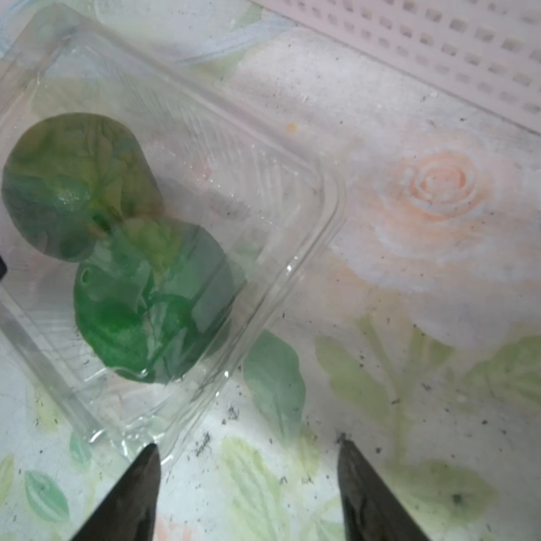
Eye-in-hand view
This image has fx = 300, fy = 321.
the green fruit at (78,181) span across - 7.1 cm
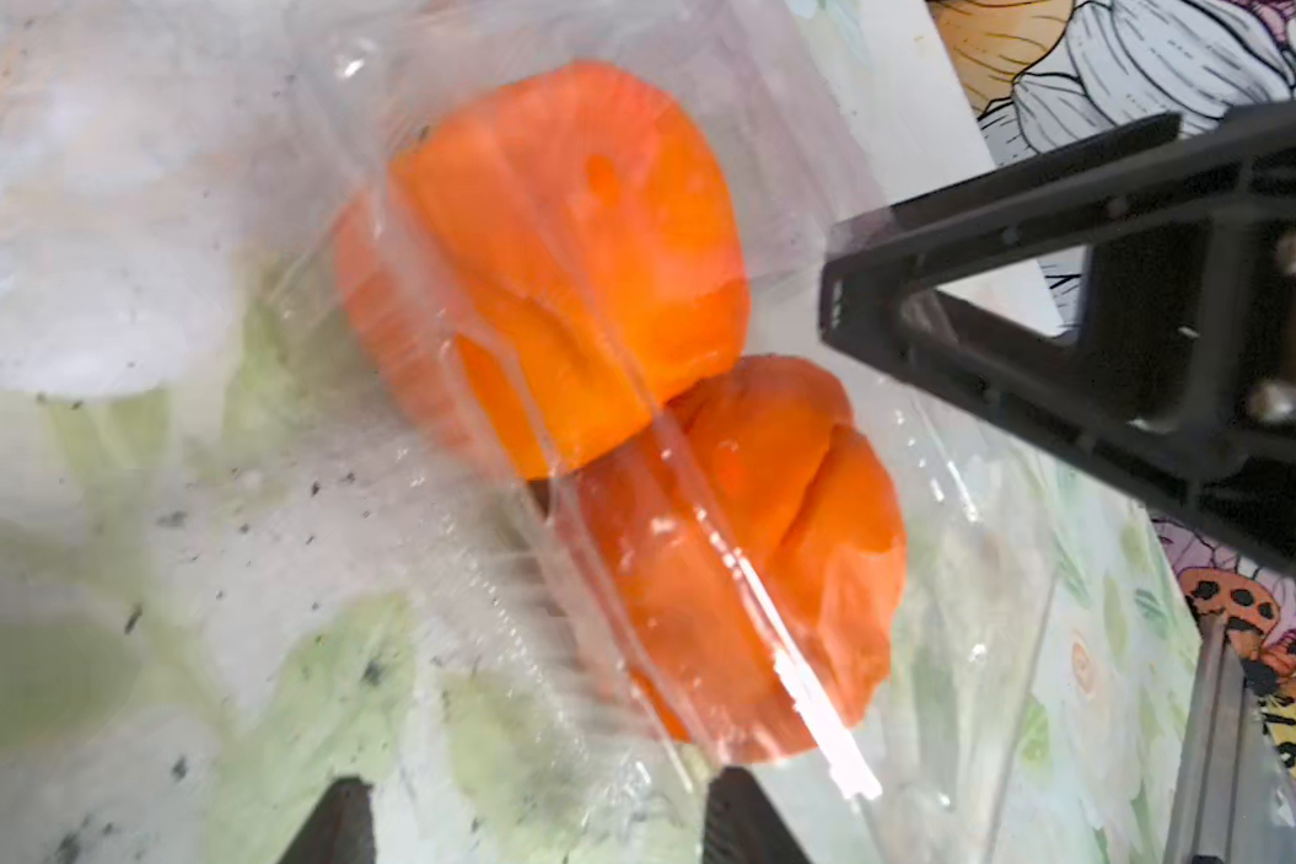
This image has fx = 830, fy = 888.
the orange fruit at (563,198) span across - 7.4 cm
